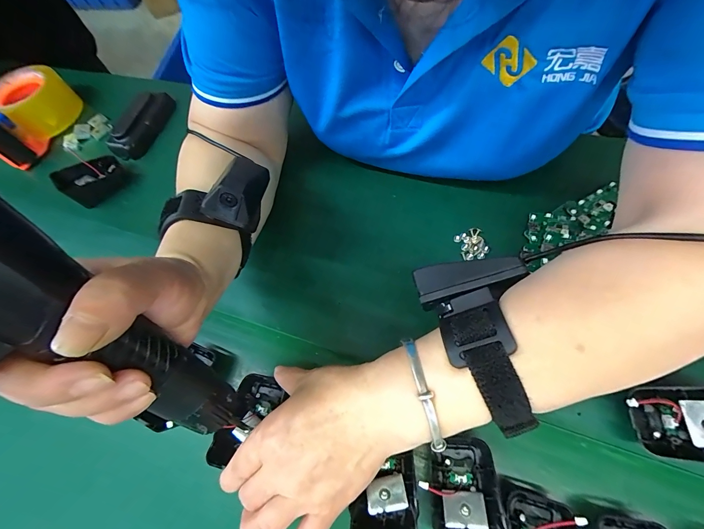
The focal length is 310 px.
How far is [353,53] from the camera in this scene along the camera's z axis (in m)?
0.223

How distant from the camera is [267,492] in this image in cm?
19.0

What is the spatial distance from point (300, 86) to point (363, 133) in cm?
6.4

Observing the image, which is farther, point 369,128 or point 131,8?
point 131,8

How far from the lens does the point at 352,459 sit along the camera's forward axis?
0.599 ft

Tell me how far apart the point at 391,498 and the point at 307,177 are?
31.2 cm

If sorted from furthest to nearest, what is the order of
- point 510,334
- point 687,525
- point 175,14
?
point 175,14 > point 687,525 > point 510,334

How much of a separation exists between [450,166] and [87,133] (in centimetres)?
50.2

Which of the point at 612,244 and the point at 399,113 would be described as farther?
the point at 399,113

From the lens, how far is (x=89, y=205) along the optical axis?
373mm

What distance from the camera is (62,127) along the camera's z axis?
0.455 m

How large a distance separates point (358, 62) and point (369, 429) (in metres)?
0.248

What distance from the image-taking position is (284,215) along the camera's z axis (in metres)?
0.343

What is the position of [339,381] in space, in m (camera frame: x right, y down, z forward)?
(-0.008, 0.073, 0.195)

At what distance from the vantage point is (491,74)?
0.209 m

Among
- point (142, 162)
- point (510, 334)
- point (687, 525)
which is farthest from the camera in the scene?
point (142, 162)

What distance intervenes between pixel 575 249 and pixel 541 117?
100 mm

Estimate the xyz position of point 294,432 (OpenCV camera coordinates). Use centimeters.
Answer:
(-3.4, 9.9, 18.4)

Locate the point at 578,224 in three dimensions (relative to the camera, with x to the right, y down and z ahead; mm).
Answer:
(207, -37, 284)

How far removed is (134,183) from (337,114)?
29.8 cm

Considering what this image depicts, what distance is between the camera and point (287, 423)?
18.6 cm

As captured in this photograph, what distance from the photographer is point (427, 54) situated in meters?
0.202

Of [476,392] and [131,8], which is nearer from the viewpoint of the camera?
[476,392]
